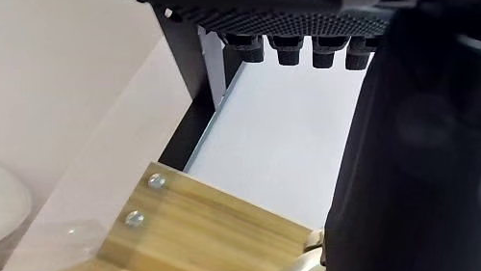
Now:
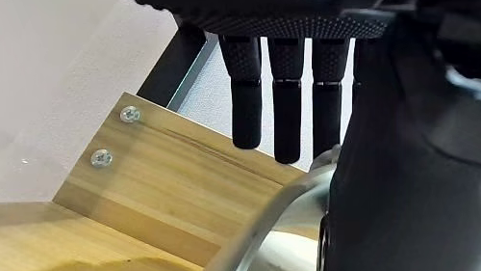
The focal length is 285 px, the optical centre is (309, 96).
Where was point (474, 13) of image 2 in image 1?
on the gripper
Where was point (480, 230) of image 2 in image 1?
on the gripper
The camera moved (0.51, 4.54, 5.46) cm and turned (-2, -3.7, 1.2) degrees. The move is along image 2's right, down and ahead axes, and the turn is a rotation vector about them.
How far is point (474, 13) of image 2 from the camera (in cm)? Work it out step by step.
Same point in image 1: it moves with the camera, so can't triangulate
Depth: about 4.8 cm
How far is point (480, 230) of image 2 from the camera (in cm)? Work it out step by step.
Same point in image 1: it moves with the camera, so can't triangulate
Depth: about 4.8 cm
